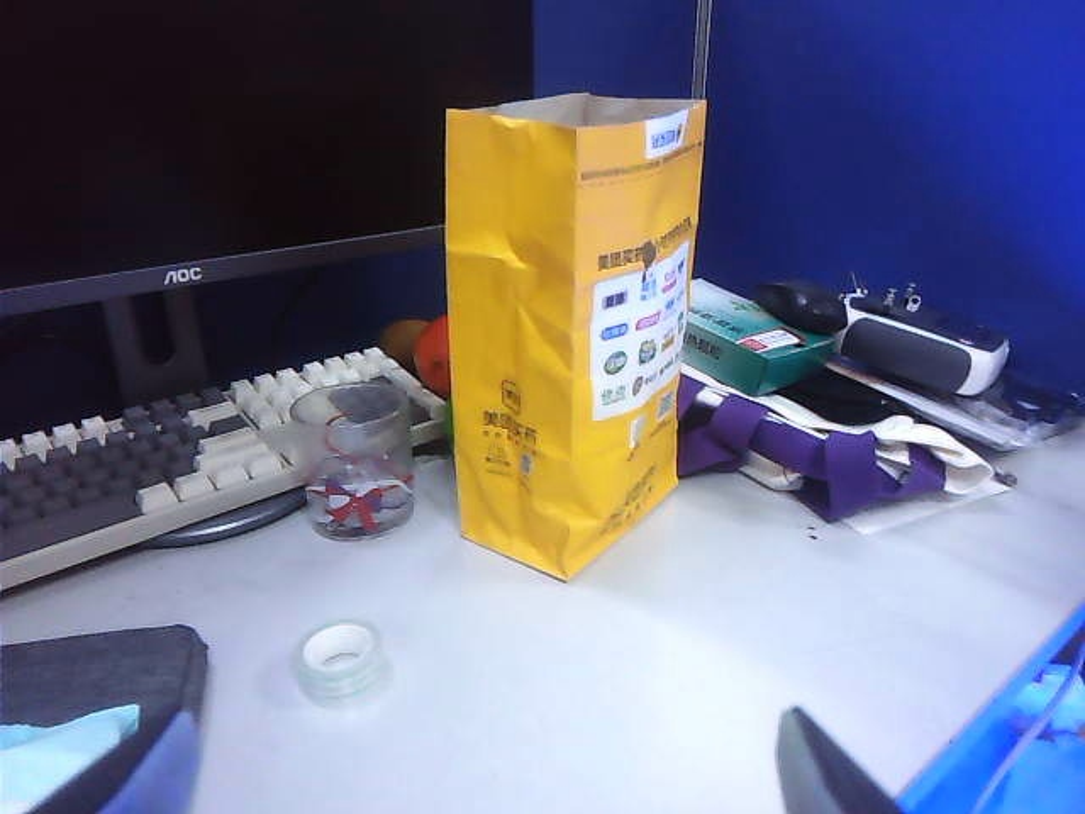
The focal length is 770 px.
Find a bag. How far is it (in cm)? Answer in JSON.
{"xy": [570, 338], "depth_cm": 41.8}
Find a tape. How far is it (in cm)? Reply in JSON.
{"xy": [341, 658], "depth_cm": 42.9}
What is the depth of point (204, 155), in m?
0.50
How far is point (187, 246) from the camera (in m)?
0.51
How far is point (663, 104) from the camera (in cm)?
48.2
